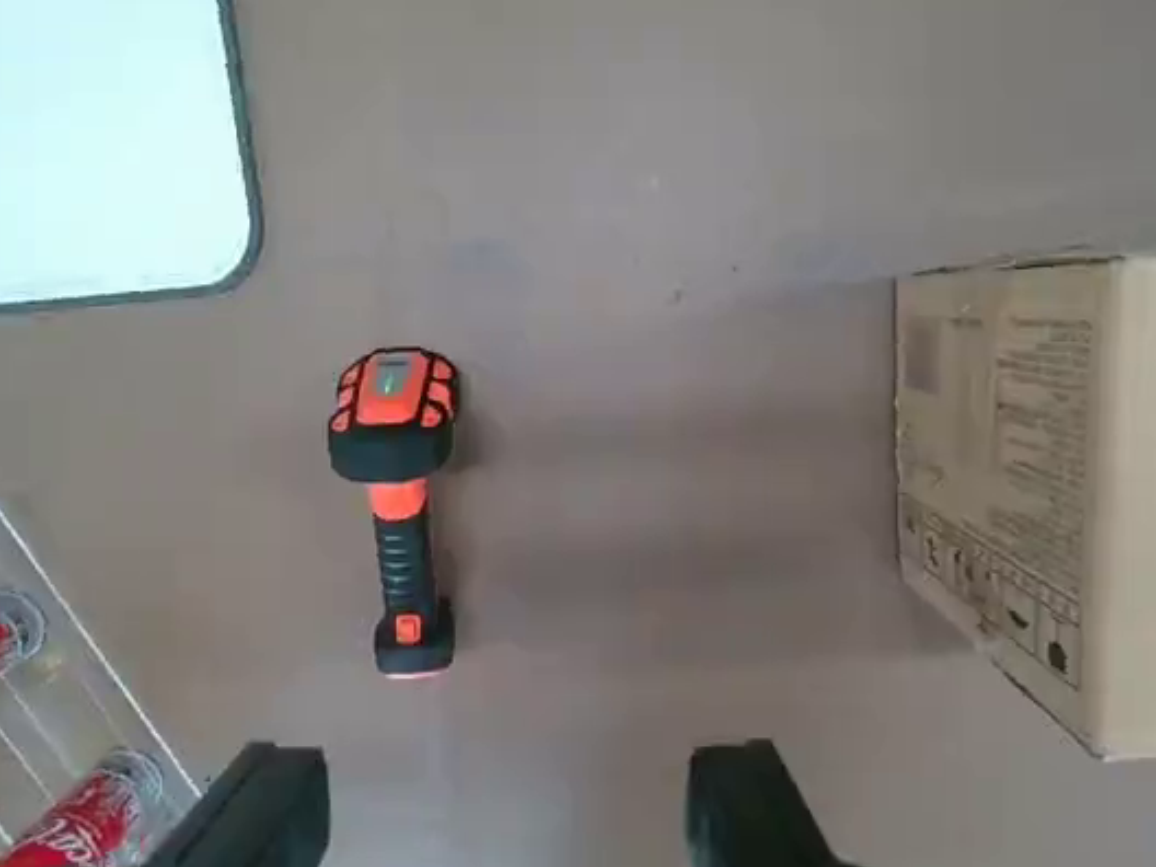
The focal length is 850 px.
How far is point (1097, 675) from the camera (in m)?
0.34
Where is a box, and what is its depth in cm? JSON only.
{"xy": [1078, 397], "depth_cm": 33.3}
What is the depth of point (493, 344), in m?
0.54
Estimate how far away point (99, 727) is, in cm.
60.4
